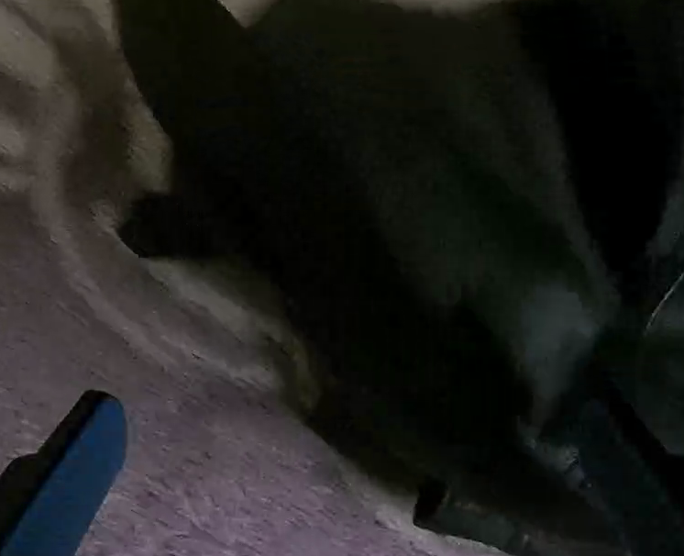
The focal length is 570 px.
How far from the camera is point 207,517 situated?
7.14 inches

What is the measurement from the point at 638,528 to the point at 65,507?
9.8 centimetres

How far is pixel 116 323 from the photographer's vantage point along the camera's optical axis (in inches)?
7.02

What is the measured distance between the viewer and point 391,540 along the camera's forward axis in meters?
0.187

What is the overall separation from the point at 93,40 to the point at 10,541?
0.172m

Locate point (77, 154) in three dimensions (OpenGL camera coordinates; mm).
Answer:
(-92, 41, -177)

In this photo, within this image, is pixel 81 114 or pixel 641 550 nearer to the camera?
pixel 641 550

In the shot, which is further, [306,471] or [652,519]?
[306,471]

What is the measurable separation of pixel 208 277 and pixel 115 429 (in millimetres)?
82

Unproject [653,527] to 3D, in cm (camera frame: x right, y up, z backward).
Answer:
(5.1, -4.3, -7.7)

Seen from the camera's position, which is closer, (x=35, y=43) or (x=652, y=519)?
(x=652, y=519)

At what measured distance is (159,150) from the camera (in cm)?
18.0

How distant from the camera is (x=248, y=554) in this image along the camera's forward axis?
18.3 centimetres

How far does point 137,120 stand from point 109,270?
0.052m

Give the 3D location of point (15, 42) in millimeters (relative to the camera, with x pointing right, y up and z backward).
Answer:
(-125, 86, -173)

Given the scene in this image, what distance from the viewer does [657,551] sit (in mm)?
73

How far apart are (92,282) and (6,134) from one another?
2.55 inches

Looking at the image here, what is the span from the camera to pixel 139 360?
17.9 cm

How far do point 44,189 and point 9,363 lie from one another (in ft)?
0.209

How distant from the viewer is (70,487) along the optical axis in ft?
0.280

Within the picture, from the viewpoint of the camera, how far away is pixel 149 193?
0.587 ft
